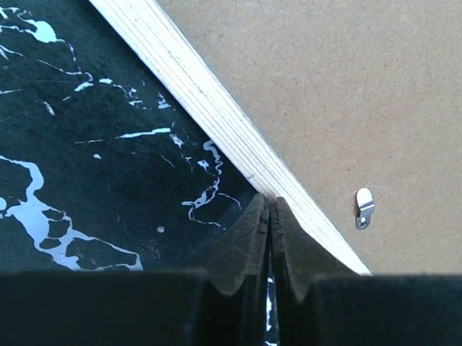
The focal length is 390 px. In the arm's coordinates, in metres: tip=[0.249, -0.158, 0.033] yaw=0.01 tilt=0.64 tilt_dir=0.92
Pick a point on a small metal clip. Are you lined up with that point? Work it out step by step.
Small metal clip: pixel (365, 204)
Where the gripper would land, going straight down: (250, 180)
Gap right in the image ≈ 0.053 m
Gap up in the image ≈ -0.019 m
Image right, in the arm's axes = (cos(yaw), sin(yaw)) = (cos(0.01), sin(0.01)) = (1.000, 0.010)
Image up, in the arm's axes = (-sin(yaw), cos(yaw)) = (-0.010, 1.000)
Move = gap right × image right + gap up × image up = 0.053 × (1.000, 0.010) + (-0.019) × (-0.010, 1.000) = (0.053, -0.018) m
Target = tip + move = (0.249, -0.158) + (0.053, -0.018) = (0.302, -0.176) m
Length of the move = √(0.053² + (-0.018)²) = 0.056 m
Lined up (within 0.02 m)? 0.056 ≥ 0.02, so no
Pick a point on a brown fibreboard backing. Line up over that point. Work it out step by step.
Brown fibreboard backing: pixel (438, 64)
Where the gripper would land, going straight down: (250, 180)
Gap right in the image ≈ 0.084 m
Gap up in the image ≈ 0.045 m
Image right, in the arm's axes = (cos(yaw), sin(yaw)) = (cos(0.01), sin(0.01)) = (1.000, 0.010)
Image up, in the arm's axes = (-sin(yaw), cos(yaw)) = (-0.010, 1.000)
Move = gap right × image right + gap up × image up = 0.084 × (1.000, 0.010) + 0.045 × (-0.010, 1.000) = (0.084, 0.046) m
Target = tip + move = (0.249, -0.158) + (0.084, 0.046) = (0.333, -0.112) m
Length of the move = √(0.084² + 0.046²) = 0.096 m
Lined up to begin with (within 0.02 m)? 0.096 ≥ 0.02, so no
